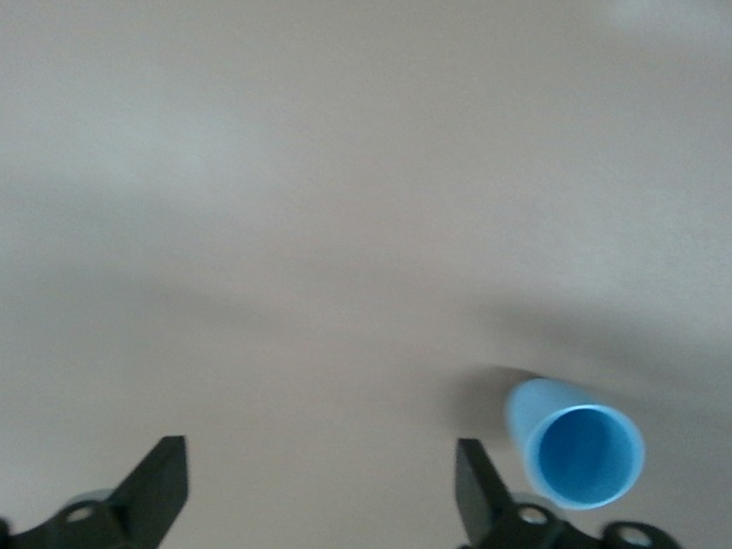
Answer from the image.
[request] Quick one: depth of the blue cup at <579, 444>?
[reply] around 379 millimeters
[request] Relative to my fingertips, how far to the side is the blue cup at <579, 444>?
[reply] right: 197 millimeters
